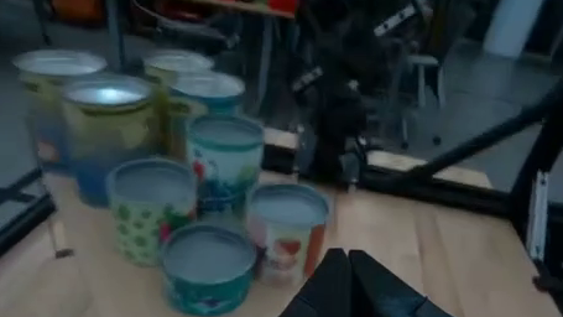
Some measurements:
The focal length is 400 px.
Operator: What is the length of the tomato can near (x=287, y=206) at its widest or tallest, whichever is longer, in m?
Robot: about 0.079 meters
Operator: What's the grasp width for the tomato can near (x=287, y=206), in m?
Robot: about 0.054 meters
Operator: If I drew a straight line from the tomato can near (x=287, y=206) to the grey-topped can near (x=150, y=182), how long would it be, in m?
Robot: about 0.104 meters
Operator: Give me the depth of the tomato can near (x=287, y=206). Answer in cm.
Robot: about 30.8 centimeters
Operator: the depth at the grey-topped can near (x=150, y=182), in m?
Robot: about 0.299 meters
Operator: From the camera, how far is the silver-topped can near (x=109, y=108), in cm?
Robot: about 29.5 centimeters
